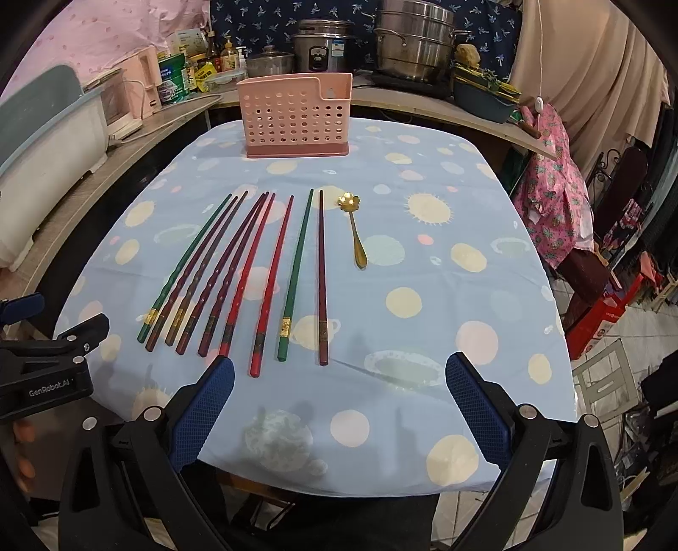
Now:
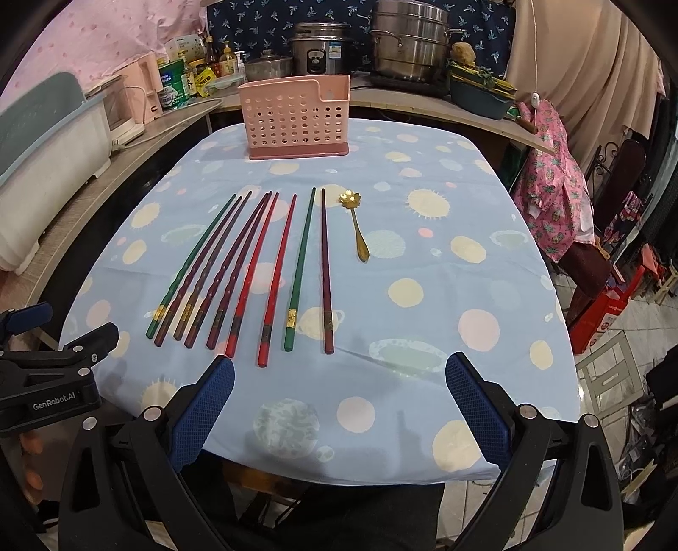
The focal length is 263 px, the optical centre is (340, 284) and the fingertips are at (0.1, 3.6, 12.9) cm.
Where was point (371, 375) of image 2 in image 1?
[366, 388]
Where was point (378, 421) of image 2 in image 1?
[373, 434]
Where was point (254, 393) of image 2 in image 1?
[246, 403]
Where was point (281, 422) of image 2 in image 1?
[273, 435]
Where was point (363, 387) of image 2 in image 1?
[358, 400]
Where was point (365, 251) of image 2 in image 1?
[363, 258]
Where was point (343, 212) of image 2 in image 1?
[342, 216]
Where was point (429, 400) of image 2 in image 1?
[426, 414]
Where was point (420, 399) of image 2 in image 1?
[417, 413]
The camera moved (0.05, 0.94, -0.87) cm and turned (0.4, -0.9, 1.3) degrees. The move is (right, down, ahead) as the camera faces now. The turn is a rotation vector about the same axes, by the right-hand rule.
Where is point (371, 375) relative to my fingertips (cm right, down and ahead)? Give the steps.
In image 1: (366, 388)
Lens distortion: too large to triangulate
Estimated depth ≈ 20.8 cm
Right of the camera ≈ 2.5 cm
Down from the camera ≈ 7.5 cm
Offset = (right, down, depth) - fingertips = (2.5, 7.5, 20.8) - (0.1, 3.6, 12.9) = (2.4, 3.9, 7.9) cm
Between the fingers? no
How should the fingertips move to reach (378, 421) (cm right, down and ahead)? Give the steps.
In image 1: (373, 434)
Lens distortion: too large to triangulate
Estimated depth ≈ 18.5 cm
Right of the camera ≈ 3.0 cm
Down from the camera ≈ 10.7 cm
Offset = (right, down, depth) - fingertips = (3.0, 10.7, 18.5) - (0.1, 3.6, 12.9) = (2.9, 7.1, 5.6) cm
Between the fingers? no
